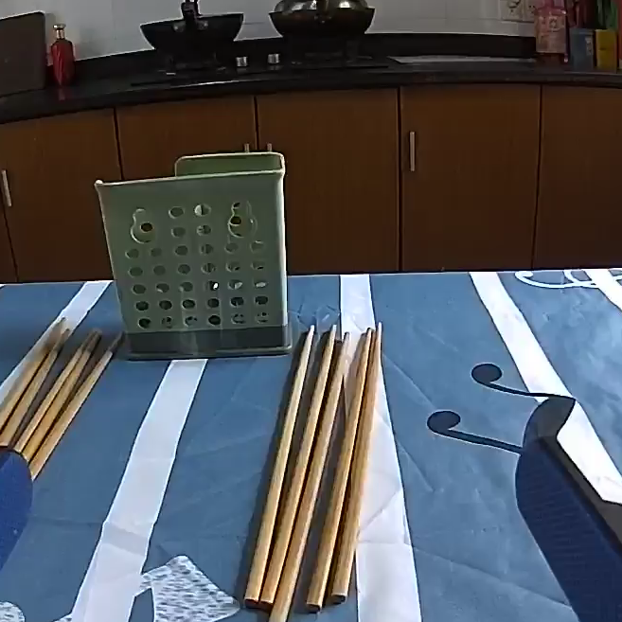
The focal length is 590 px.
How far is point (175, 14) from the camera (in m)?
1.84
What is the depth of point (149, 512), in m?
0.29
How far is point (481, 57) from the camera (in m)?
1.88
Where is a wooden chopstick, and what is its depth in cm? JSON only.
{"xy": [300, 376], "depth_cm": 39.5}
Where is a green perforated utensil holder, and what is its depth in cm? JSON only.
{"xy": [200, 239], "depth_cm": 39.9}
